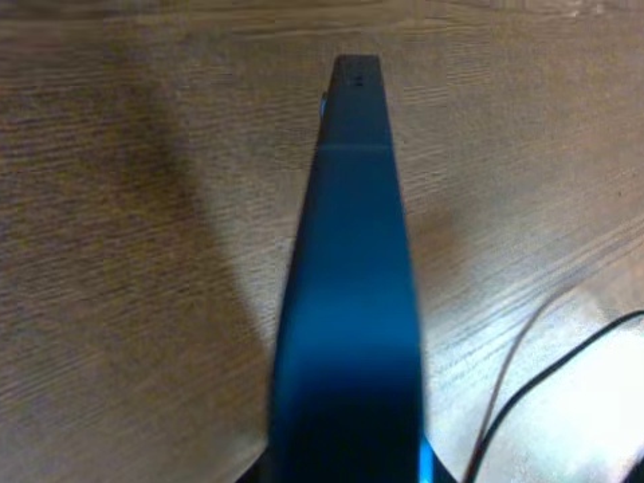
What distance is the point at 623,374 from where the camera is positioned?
36.1 cm

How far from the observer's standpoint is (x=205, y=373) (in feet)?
0.46

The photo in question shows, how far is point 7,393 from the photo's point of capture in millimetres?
112

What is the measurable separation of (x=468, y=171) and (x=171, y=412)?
148 mm

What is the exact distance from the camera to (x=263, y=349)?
15.0 centimetres

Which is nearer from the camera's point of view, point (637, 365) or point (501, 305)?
point (501, 305)

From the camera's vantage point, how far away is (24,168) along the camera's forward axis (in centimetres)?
10.5

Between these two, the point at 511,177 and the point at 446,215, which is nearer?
the point at 446,215

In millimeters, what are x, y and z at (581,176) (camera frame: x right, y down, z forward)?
(154, -39, 244)

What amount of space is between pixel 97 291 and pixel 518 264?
0.20 metres

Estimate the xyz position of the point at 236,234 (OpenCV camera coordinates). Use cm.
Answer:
(-2.6, -0.2, 13.6)

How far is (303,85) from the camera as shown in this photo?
0.14 metres

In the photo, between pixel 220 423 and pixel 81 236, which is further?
pixel 220 423

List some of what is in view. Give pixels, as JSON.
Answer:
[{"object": "phone", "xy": [350, 269]}]

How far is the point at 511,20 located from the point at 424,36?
0.180 ft

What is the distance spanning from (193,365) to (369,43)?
11.9cm

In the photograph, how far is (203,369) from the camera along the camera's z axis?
0.14 m

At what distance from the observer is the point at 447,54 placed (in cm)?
16.7
